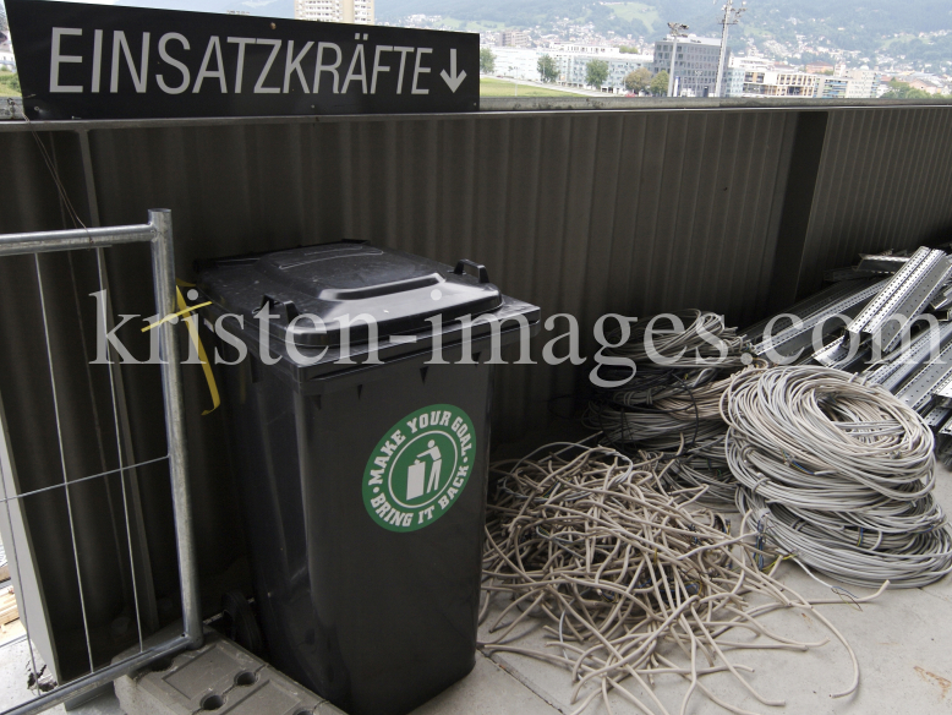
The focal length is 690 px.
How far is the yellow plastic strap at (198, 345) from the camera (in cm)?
183.2
